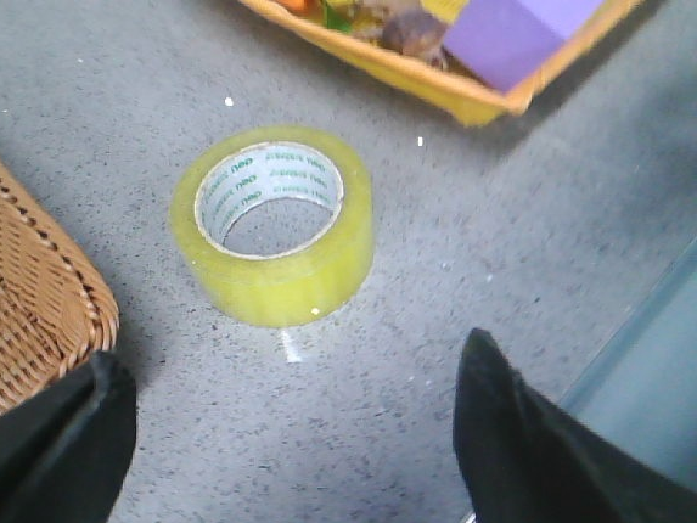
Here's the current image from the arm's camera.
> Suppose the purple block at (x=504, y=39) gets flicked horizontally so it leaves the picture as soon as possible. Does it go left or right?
right
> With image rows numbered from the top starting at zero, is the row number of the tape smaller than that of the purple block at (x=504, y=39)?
no
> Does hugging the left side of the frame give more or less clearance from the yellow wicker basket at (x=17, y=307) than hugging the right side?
less
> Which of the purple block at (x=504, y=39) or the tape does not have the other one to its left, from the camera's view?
the tape
